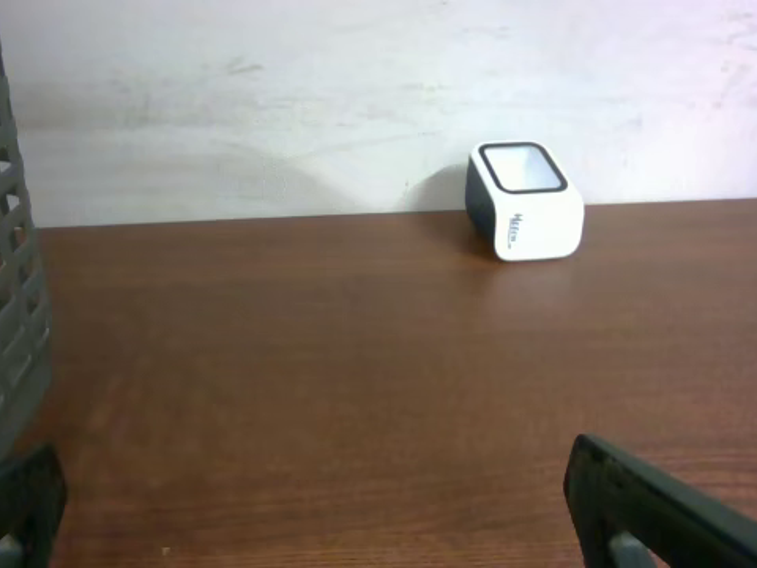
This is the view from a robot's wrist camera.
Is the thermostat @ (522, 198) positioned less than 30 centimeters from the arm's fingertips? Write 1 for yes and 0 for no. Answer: 0
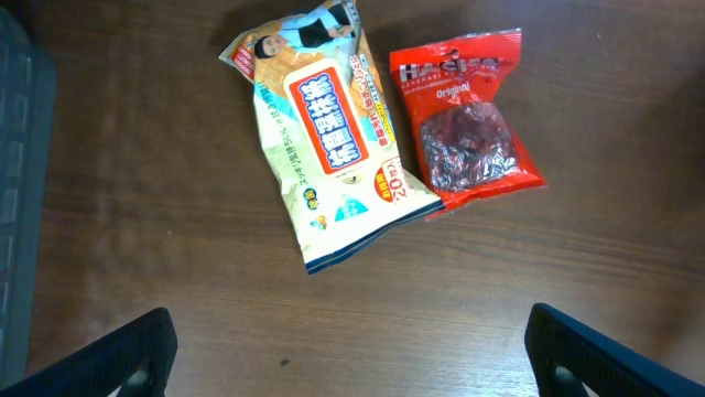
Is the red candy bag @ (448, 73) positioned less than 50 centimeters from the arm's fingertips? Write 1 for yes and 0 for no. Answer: 1
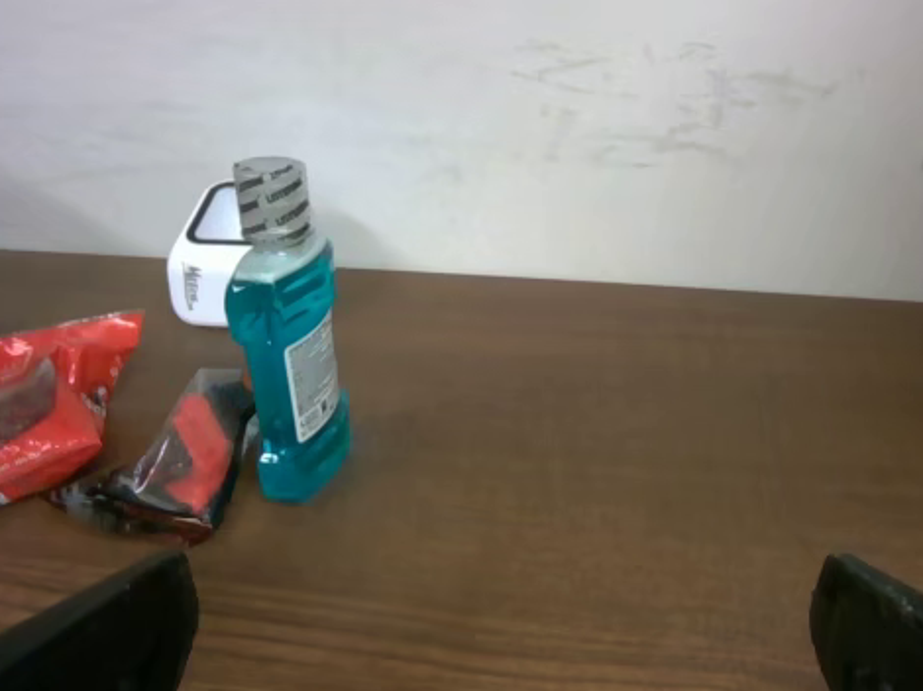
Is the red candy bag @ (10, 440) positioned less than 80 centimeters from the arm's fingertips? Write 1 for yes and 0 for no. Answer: 1
